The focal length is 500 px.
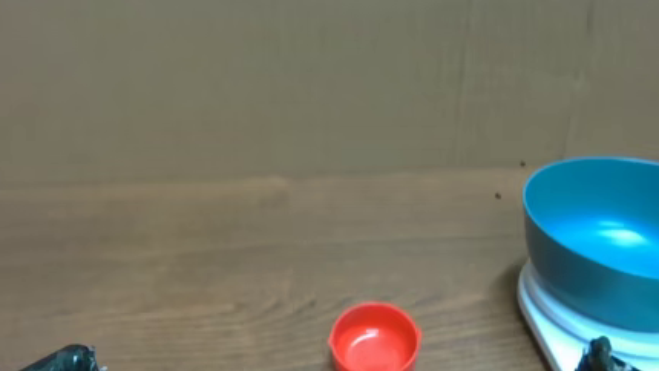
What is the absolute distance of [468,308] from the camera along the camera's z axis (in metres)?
0.423

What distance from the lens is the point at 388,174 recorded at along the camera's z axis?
0.653m

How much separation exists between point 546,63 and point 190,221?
46.2cm

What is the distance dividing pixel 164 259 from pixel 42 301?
113 millimetres

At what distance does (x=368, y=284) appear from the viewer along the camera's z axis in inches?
18.08

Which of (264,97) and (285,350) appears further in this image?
(264,97)

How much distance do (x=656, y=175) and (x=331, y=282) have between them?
0.297 metres

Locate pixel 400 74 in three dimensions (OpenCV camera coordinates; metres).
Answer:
(0.086, -0.134, 0.603)

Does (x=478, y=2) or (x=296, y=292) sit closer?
(x=296, y=292)

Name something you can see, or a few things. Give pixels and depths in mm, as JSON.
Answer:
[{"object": "cardboard wall", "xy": [313, 45], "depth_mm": 588}, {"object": "blue bowl", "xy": [652, 239], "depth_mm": 415}]

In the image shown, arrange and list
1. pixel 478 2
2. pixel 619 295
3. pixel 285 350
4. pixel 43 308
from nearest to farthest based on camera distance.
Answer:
pixel 619 295, pixel 285 350, pixel 43 308, pixel 478 2

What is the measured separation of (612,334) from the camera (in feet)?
1.108

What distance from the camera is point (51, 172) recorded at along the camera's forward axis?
66.6 centimetres

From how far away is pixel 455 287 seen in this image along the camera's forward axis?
448mm

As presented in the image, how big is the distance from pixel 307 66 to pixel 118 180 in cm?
29.7

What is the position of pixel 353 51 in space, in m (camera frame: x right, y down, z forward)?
(0.028, -0.158, 0.590)

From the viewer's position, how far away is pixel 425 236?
1.706 ft

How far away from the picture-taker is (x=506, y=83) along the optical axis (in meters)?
0.608
